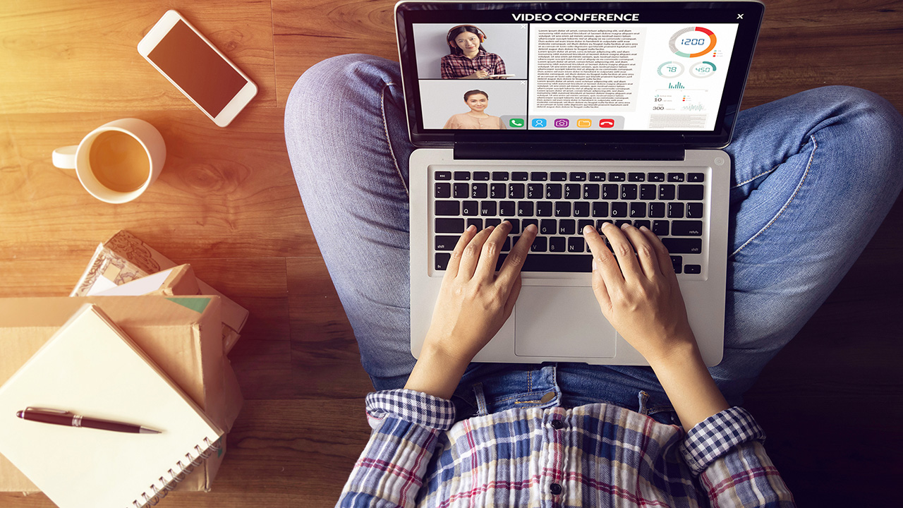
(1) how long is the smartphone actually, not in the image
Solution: Approx. 142mm.
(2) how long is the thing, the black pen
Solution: Approx. 133mm.
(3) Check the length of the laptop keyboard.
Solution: Approx. 255mm.
